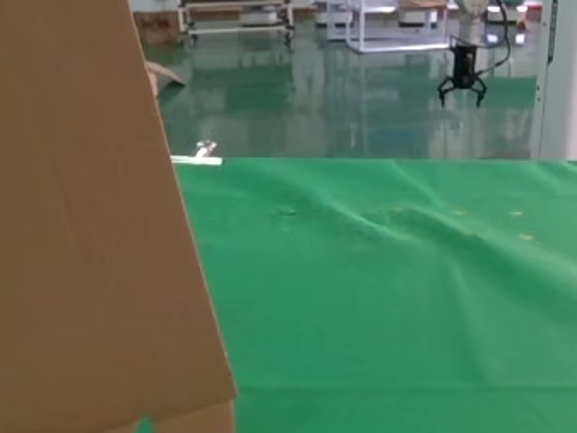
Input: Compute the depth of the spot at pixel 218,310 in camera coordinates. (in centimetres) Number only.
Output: 52.7
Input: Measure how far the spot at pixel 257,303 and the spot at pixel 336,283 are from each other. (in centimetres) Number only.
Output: 7.1
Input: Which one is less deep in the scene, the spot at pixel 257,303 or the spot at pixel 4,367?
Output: spot at pixel 4,367
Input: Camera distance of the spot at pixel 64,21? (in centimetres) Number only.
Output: 28.5
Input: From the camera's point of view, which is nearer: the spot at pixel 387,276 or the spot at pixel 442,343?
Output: spot at pixel 442,343
